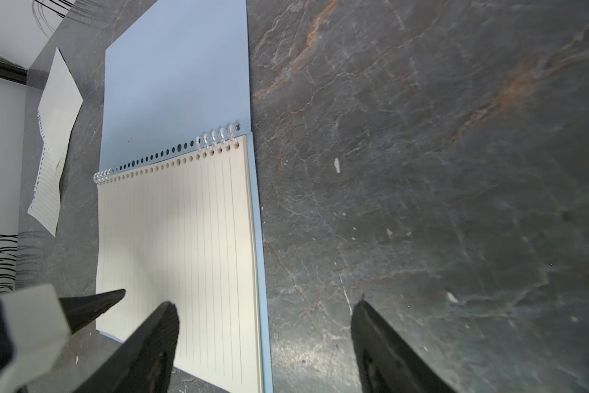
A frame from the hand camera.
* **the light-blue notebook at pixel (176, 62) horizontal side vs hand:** left
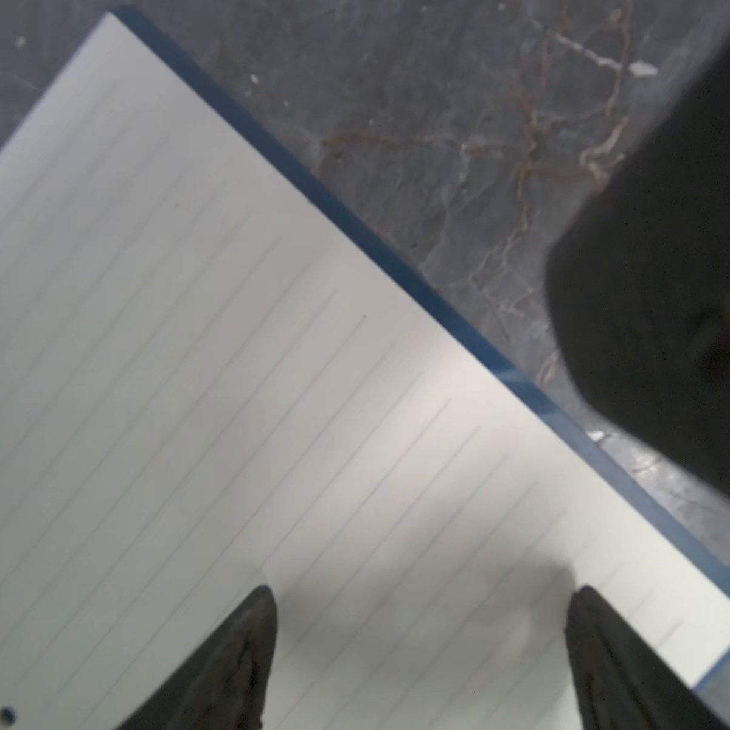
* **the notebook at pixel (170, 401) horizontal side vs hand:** left
